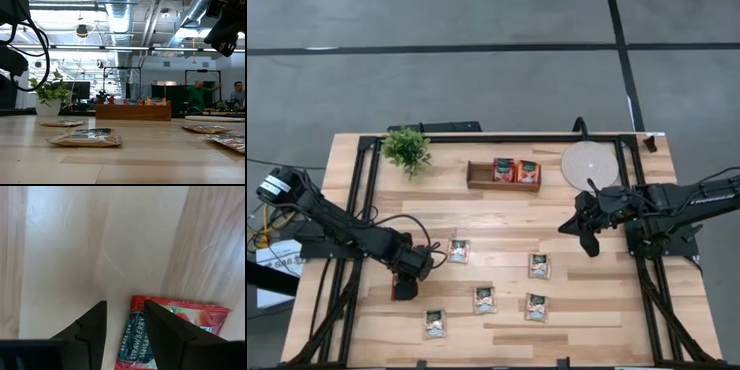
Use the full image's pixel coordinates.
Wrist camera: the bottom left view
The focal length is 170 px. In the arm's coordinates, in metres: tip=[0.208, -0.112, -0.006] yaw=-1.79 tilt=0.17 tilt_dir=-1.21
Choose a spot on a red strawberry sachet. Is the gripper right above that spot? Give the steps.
Red strawberry sachet: at (138, 341)
Going straight down, the gripper lands at: (125, 305)
Gap right in the picture ~ 0.009 m
Gap up in the picture ~ -0.029 m
Picture right, in the arm's axes = (cos(yaw), sin(yaw)) = (cos(-1.79), sin(-1.79)) = (-0.217, -0.976)
Picture up, in the arm's axes = (-sin(yaw), cos(yaw)) = (0.976, -0.217)
Move = gap right * picture right + gap up * picture up = 0.009 * (-0.217, -0.976) + (-0.029) * (0.976, -0.217) = (-0.030, -0.002) m
Target = tip + move = (0.208, -0.112) + (-0.030, -0.002) = (0.178, -0.114) m
Length of the move = sqrt((-0.030)**2 + (-0.002)**2) = 0.030 m
Lined up (within 0.02 m)? 0.030 >= 0.02, so no
